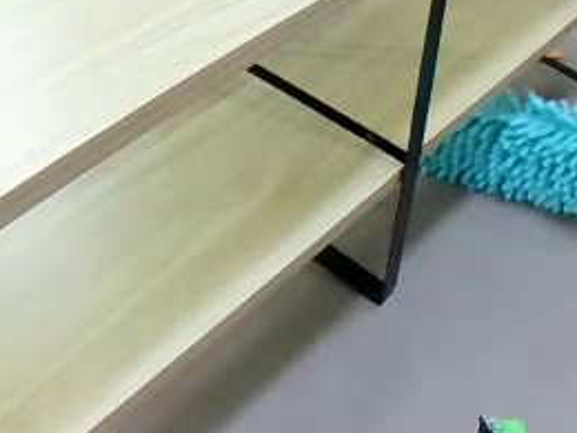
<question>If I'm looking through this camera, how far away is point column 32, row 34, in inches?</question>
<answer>about 13.4 inches</answer>
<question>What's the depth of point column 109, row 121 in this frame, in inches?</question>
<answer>about 12.0 inches</answer>
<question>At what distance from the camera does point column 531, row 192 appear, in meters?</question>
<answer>about 0.729 meters</answer>
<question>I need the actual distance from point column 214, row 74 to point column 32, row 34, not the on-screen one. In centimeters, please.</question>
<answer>about 8.6 centimeters</answer>
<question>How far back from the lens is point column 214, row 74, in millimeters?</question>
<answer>about 333 millimeters</answer>
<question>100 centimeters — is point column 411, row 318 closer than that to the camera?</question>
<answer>yes</answer>
